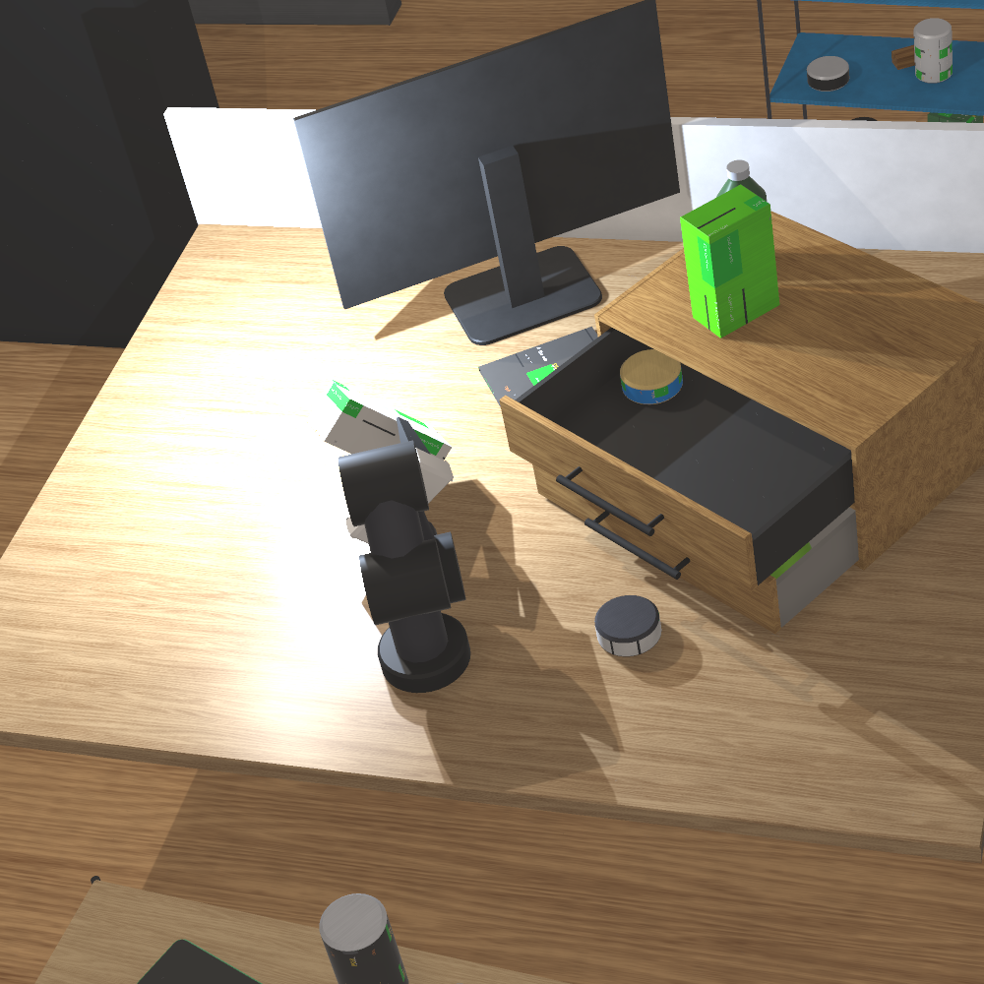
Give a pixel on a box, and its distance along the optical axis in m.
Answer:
(730, 260), 2.884 m

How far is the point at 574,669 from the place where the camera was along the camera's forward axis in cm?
285.6

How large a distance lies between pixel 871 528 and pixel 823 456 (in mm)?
117

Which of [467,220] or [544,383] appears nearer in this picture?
[544,383]

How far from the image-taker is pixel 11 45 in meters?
4.492

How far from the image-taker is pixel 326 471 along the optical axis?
10.569 feet

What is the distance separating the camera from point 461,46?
5753 mm

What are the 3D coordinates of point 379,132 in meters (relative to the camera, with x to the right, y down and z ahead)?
(-0.163, -0.519, 3.171)

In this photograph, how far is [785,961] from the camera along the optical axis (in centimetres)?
354.5

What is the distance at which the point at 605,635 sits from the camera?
2846mm

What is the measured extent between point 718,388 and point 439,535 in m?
0.463

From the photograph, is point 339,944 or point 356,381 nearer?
point 339,944

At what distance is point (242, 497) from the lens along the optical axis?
321.0 cm

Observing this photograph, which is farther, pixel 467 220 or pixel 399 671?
pixel 467 220

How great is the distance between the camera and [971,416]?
9.611 feet

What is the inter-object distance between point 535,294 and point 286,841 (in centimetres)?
113.0

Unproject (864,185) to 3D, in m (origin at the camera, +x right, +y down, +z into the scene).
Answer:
(0.565, -0.465, 3.333)

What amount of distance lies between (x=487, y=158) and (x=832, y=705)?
39.67 inches
